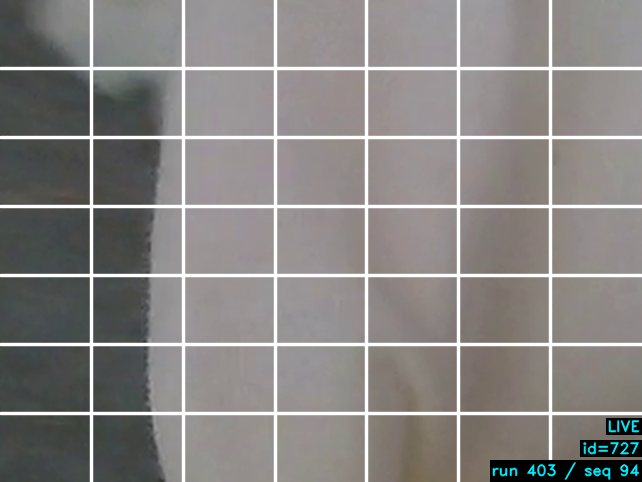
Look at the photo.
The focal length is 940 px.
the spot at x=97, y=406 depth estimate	0.28m
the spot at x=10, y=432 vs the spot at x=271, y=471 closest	The spot at x=271, y=471
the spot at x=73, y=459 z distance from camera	0.28m
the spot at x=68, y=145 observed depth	0.31m
